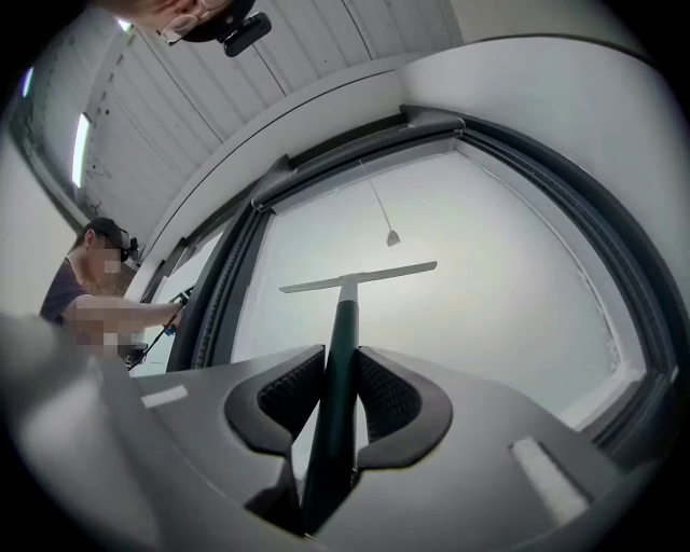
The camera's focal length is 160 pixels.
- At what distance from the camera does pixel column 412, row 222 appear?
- 33.9 cm.
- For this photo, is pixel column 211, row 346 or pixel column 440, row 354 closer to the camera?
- Pixel column 440, row 354.
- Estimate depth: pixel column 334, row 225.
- 43.8 cm.
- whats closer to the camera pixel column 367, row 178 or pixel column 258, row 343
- Pixel column 258, row 343.
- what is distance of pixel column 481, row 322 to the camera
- 18.6 cm.
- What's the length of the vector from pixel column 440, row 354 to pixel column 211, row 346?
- 43.1 cm.
